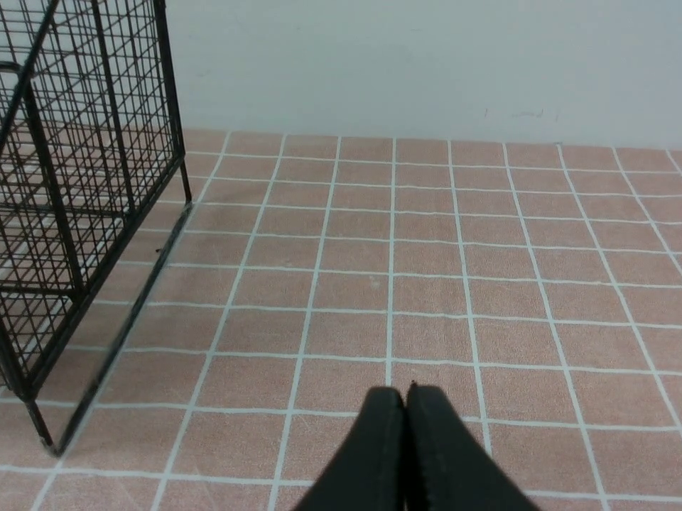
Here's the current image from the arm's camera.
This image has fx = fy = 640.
The distance between the lens and the point at (564, 322) is 39 cm.
Comparing the point at (472, 360) and the point at (264, 203), the smaller distance from the camera belongs to the point at (472, 360).
Relative to the camera, the point at (526, 480) sits at a depth of 30 cm.
